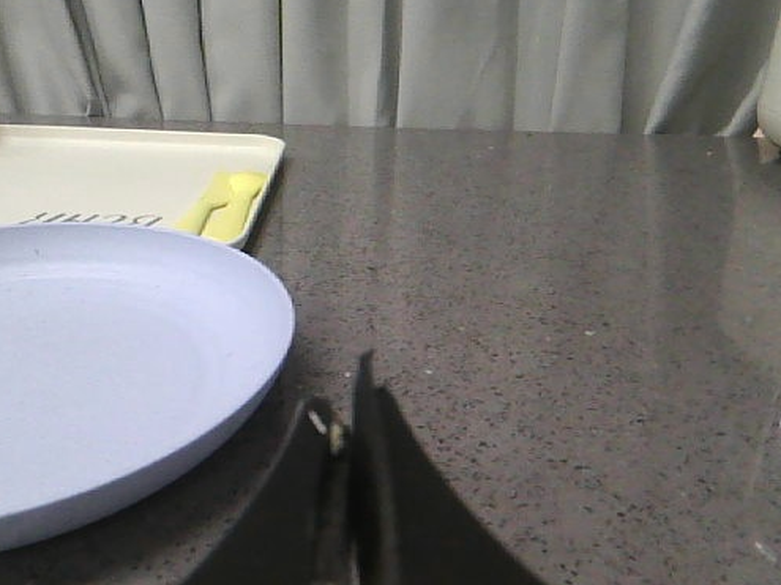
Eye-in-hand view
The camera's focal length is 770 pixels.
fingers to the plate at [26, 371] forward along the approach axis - 181 millimeters.
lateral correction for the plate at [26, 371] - Left.
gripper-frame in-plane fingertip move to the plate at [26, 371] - 130 millimeters left, 90 millimeters down.
